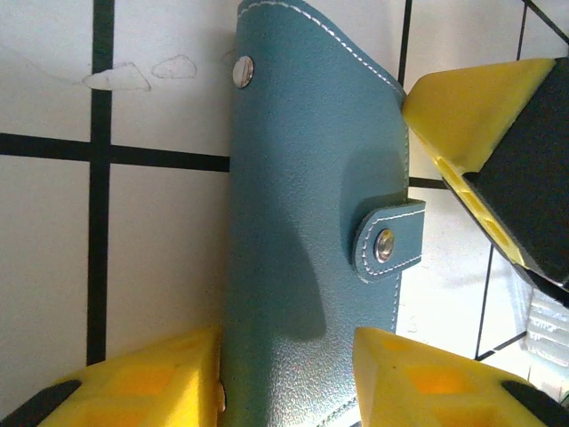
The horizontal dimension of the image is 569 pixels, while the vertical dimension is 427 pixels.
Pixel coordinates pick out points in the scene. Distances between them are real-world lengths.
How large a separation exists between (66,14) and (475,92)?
10.0 cm

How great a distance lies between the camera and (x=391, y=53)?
0.409ft

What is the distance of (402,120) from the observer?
0.12 meters

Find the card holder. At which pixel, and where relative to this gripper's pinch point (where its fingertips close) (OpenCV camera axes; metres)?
[302, 222], offset (0.003, -0.032, -0.009)

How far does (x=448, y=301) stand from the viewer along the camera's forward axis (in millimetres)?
174

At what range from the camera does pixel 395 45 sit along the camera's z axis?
125 millimetres

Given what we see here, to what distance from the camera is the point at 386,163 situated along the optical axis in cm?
11.1

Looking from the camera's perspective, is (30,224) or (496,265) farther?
(496,265)

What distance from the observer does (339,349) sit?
0.319 ft

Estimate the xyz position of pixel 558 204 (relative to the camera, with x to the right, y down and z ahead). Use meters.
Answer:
(0.068, -0.003, 0.086)

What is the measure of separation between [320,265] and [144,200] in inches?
1.78

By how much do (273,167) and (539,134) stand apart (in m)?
0.07

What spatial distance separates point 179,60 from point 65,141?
3.1cm

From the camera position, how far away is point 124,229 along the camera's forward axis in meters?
0.08

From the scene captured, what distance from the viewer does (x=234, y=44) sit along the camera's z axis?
8.8 cm

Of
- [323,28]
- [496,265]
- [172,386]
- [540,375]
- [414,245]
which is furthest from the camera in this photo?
[540,375]

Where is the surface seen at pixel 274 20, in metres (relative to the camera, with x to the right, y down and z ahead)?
(-0.002, -0.042, 0.076)

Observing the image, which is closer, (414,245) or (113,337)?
(113,337)
